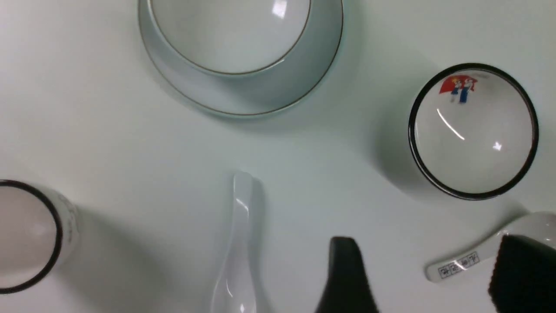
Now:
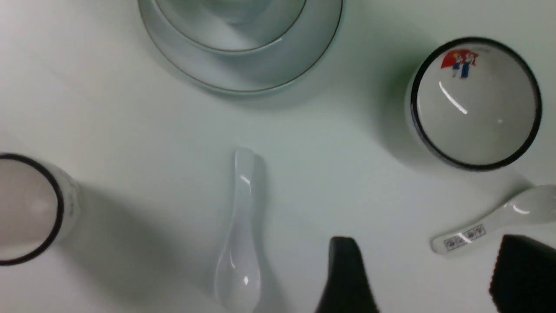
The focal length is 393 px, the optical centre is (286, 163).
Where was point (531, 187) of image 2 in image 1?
[526, 214]
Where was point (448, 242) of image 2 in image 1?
[442, 270]
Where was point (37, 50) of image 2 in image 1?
[37, 70]
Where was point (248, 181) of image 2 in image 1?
[246, 206]
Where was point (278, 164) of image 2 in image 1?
[276, 187]
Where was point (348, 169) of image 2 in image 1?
[346, 192]
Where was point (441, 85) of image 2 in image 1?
[439, 112]
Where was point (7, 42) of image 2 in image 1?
[6, 62]
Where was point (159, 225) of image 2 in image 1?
[156, 247]
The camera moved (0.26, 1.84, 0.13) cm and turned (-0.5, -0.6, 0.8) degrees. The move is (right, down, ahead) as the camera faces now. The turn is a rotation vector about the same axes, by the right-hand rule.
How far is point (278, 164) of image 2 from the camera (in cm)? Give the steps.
In image 1: (276, 187)
Lens distortion: small
With the camera's turn undone = (276, 187) rotated by (0.5, 0.6, -0.8) degrees = (280, 184)
Disparity in y = 184 - 164 = 20 px
Pixels from centre = 184 - 163 = 21 px
Depth = (focal length * move down - pixels from centre * move ahead) / disparity = (393 * 1.84 - 21 * 0.13) / 20 = (723.12 - 2.73) / 20 = 720.39 / 20 = 36.0 cm
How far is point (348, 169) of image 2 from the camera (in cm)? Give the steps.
In image 1: (346, 192)
Lens distortion: small
With the camera's turn undone = (346, 192) rotated by (0.5, 0.6, -0.8) degrees = (351, 188)
Disparity in y = 188 - 169 = 19 px
Pixels from centre = 188 - 163 = 25 px
Depth = (focal length * move down - pixels from centre * move ahead) / disparity = (393 * 1.84 - 25 * 0.13) / 19 = (723.12 - 3.25) / 19 = 719.87 / 19 = 37.9 cm
